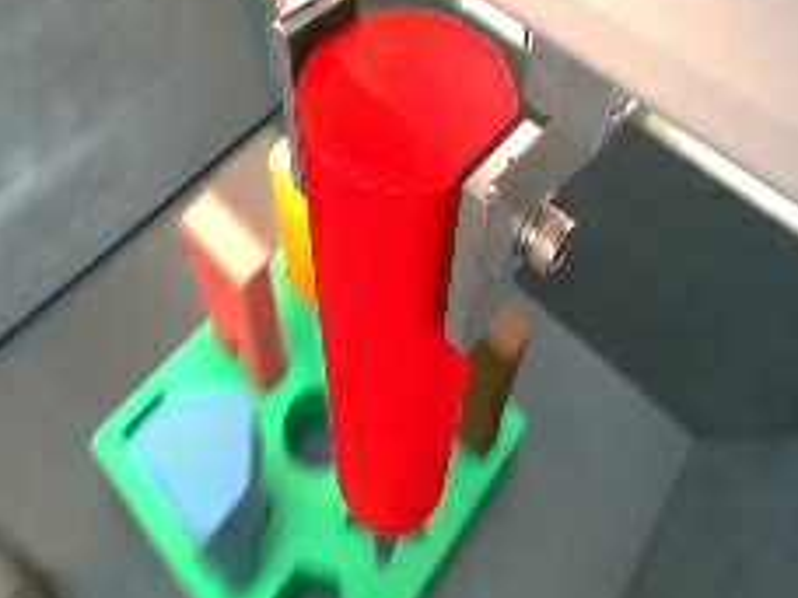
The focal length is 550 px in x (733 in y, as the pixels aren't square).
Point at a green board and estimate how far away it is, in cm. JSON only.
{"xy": [309, 543], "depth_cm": 36.6}
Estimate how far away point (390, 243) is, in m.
0.119
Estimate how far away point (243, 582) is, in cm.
34.4
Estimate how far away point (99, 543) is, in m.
0.414
